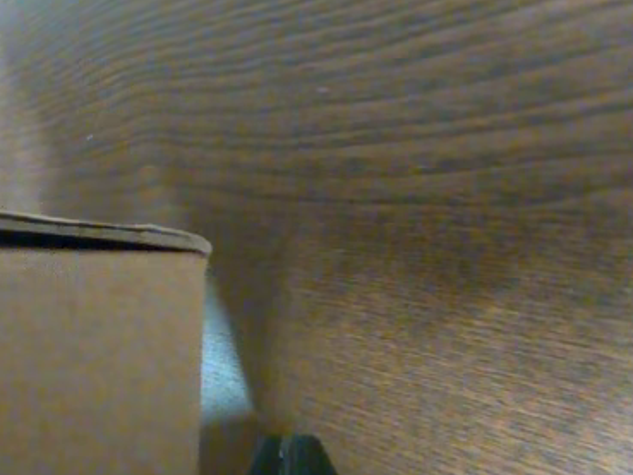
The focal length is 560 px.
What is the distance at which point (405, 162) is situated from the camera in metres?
0.130

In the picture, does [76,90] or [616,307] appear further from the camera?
[76,90]

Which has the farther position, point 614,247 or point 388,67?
point 388,67

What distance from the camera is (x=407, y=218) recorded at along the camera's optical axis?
0.133 m

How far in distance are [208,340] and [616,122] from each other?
0.482ft

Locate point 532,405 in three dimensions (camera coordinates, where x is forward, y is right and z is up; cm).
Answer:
(12.0, 4.6, -3.6)

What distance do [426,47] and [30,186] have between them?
0.240 meters

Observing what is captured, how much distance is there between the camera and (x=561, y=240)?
11.0 cm

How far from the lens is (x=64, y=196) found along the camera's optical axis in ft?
0.854

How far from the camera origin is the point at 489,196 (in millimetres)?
118

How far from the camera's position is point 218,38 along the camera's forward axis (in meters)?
0.166

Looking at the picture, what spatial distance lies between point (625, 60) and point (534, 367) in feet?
0.202

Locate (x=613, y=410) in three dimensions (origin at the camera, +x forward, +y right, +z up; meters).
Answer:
(0.109, 0.058, -0.034)

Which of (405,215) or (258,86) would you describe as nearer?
(405,215)

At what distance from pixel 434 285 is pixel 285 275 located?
0.164 feet

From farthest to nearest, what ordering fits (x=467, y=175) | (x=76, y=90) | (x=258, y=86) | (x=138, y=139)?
(x=76, y=90) > (x=138, y=139) > (x=258, y=86) > (x=467, y=175)

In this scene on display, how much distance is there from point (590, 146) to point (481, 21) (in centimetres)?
3.3

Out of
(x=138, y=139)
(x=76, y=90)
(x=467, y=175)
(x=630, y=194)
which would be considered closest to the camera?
(x=630, y=194)

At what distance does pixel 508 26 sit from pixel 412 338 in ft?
0.239

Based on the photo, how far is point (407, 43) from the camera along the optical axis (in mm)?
124

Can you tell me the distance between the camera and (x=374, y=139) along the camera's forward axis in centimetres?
13.5

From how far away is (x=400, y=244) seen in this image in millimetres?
135

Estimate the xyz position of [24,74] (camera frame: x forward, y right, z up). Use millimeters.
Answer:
(264, -141, 79)
